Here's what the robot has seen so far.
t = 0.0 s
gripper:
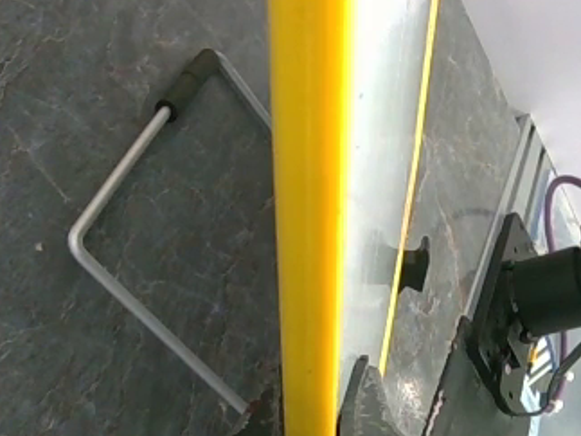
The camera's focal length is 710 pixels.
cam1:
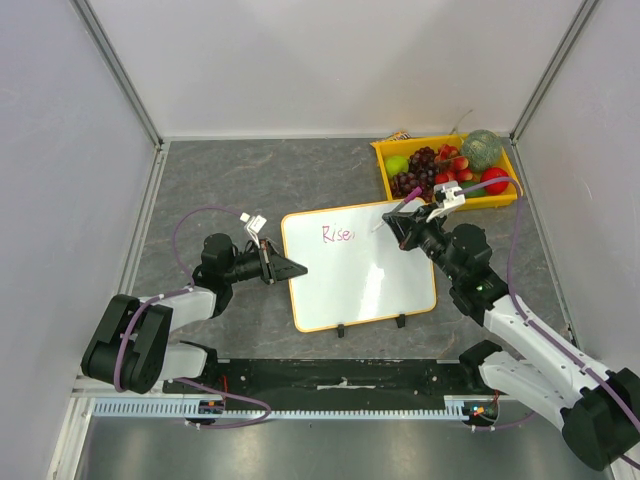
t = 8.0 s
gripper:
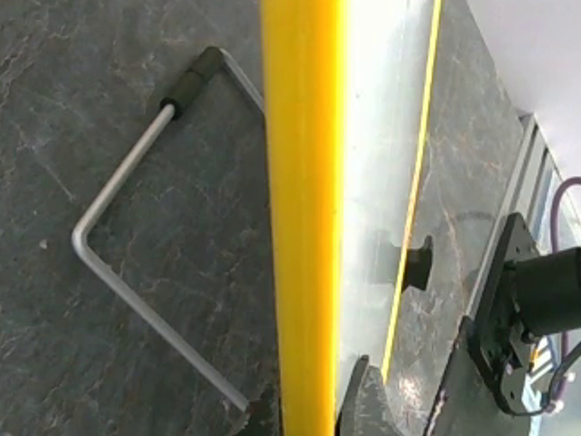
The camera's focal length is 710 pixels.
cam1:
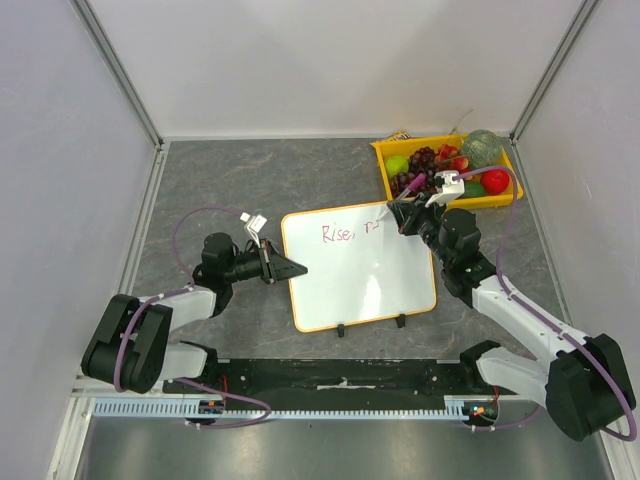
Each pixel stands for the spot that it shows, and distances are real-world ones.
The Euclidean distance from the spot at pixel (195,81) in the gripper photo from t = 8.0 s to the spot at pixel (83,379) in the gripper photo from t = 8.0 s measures fifteen centimetres.
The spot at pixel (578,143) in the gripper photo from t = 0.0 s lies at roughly seventy-eight centimetres from the camera.
